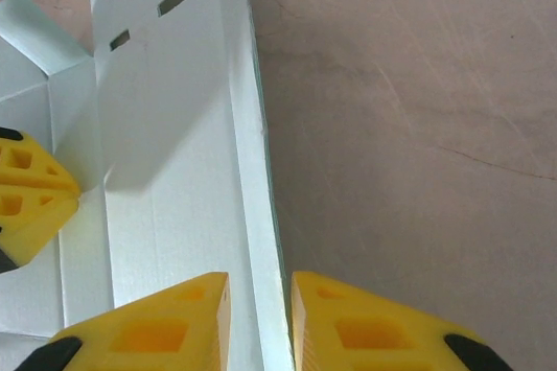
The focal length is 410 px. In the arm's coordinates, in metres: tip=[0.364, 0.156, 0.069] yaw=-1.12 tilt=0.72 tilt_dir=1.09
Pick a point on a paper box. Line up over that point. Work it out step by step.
Paper box: pixel (152, 119)
Going straight down, the gripper lands at: (335, 253)
Offset right in the picture ≈ -0.082 m
Offset up in the picture ≈ 0.053 m
Picture right, in the arm's axes = (cos(yaw), sin(yaw)) = (cos(-1.12), sin(-1.12)) = (0.436, -0.900)
Picture up, in the arm's axes = (-sin(yaw), cos(yaw)) = (0.900, 0.436)
Move = offset right · picture right + offset up · picture up = -0.082 · (0.436, -0.900) + 0.053 · (0.900, 0.436) = (0.012, 0.097) m
Goal = tip + move = (0.364, 0.156) + (0.012, 0.097) = (0.376, 0.253) m
Length of the move = √(0.012² + 0.097²) = 0.098 m
Already lined up (within 0.02 m)? 0.098 ≥ 0.02, so no
